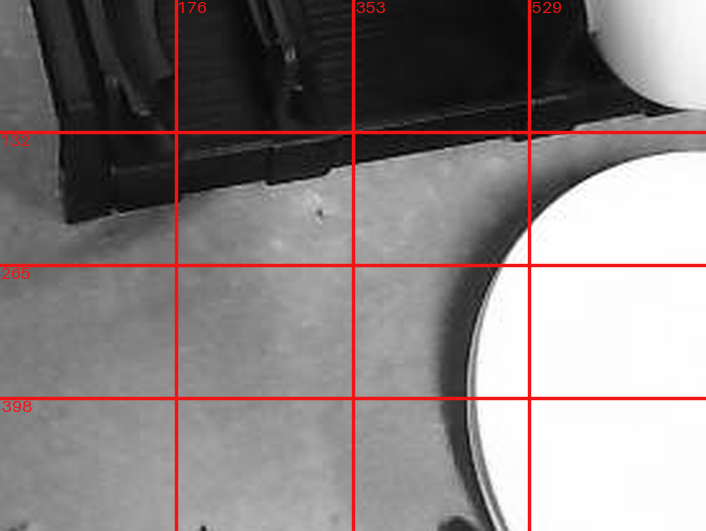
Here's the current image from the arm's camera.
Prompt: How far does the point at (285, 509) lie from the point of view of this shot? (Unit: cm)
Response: 37.9 cm.

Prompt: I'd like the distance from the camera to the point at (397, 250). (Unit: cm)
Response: 42.4 cm.

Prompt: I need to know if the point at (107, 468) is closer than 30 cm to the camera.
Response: Nope.

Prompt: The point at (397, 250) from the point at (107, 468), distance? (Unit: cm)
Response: 13.2 cm.

